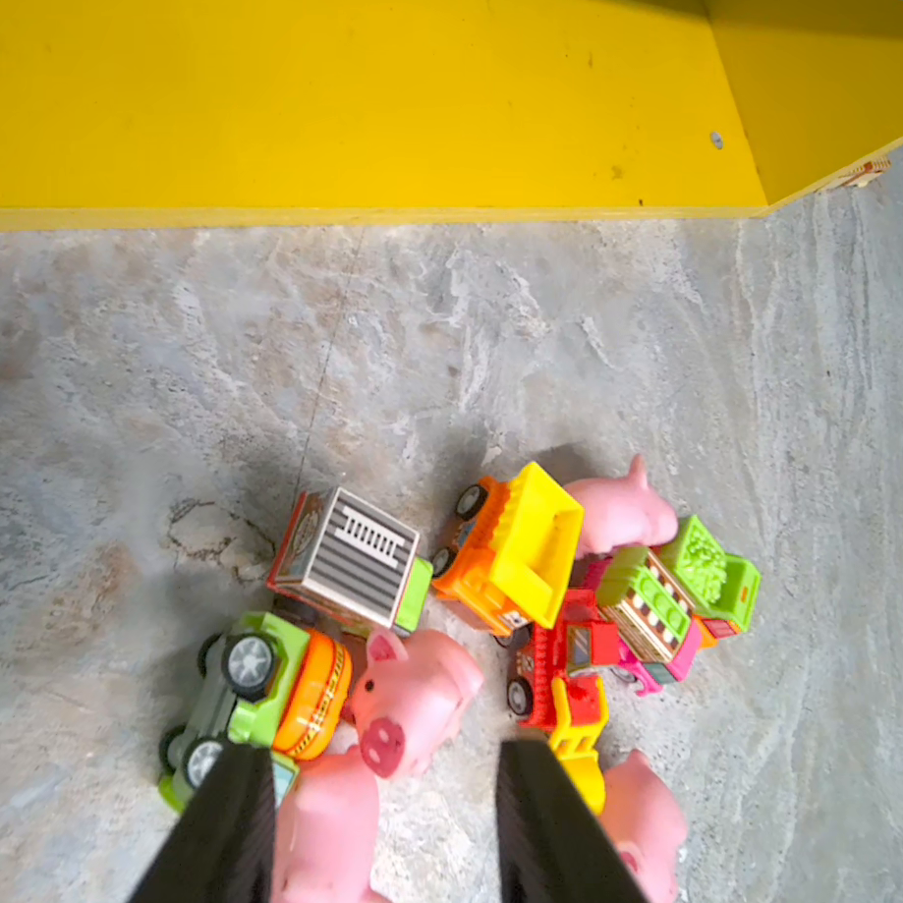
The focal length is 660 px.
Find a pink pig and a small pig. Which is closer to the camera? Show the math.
Pink pig: pixel (420, 680), depth ≈ 18.0 cm
Small pig: pixel (643, 819), depth ≈ 21.2 cm
Comparison: 18.0 < 21.2
Answer: pink pig
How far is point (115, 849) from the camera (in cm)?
16.8
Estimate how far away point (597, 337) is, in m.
0.291
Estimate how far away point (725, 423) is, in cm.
32.0
